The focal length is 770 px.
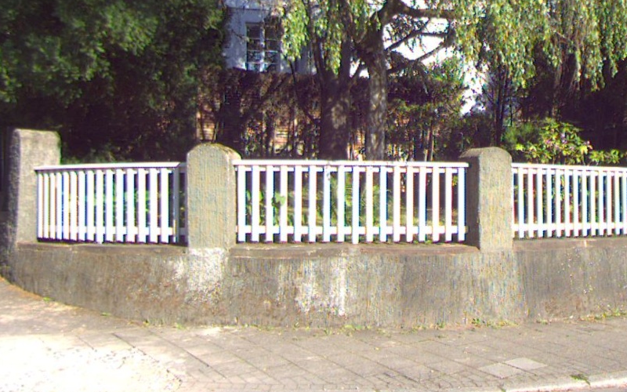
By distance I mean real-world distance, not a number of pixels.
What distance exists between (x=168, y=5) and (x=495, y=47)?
7081mm

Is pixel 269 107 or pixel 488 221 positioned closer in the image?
pixel 488 221

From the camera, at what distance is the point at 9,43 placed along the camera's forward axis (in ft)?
32.9

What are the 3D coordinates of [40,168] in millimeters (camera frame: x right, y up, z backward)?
(-3120, 315, -9377)

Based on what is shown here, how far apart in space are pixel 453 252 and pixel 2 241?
5241 mm

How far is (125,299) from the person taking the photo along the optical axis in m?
8.00

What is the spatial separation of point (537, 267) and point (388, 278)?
70.5 inches

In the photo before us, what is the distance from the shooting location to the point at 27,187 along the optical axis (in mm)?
9479

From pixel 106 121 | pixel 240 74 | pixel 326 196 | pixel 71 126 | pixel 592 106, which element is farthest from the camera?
pixel 240 74

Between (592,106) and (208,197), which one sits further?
(592,106)

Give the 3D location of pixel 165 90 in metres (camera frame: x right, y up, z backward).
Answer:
(-2.45, 1.72, -13.33)

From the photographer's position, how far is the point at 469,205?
8022 millimetres

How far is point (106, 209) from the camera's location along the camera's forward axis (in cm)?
894

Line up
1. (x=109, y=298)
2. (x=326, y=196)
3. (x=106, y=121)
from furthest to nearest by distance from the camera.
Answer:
(x=106, y=121) > (x=326, y=196) > (x=109, y=298)

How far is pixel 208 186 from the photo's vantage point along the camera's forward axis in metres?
7.87

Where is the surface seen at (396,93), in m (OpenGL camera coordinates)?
(2.34, 2.76, -21.39)

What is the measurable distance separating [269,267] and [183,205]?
42.0 inches

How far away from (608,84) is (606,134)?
130cm

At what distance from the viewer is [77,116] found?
15285 millimetres

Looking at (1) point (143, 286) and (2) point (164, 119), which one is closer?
(1) point (143, 286)

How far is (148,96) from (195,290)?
5478mm

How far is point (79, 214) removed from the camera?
883 centimetres

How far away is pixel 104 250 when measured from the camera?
8.23m
